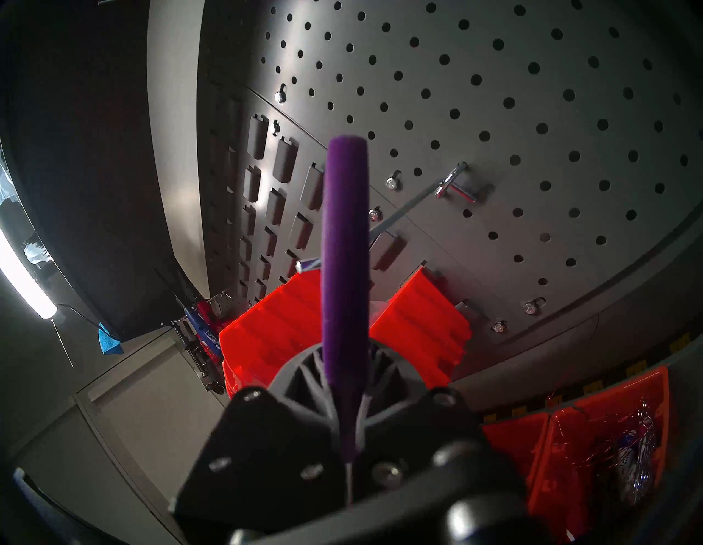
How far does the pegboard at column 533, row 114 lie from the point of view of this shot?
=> About 13.9 centimetres.
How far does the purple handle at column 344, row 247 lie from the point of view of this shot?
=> About 7.4 centimetres.
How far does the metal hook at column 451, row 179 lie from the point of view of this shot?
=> About 17.9 centimetres.
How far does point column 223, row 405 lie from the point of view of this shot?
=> About 218.4 centimetres.
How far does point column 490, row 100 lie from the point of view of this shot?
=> About 15.1 centimetres.
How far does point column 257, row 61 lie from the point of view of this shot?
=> About 25.0 centimetres.
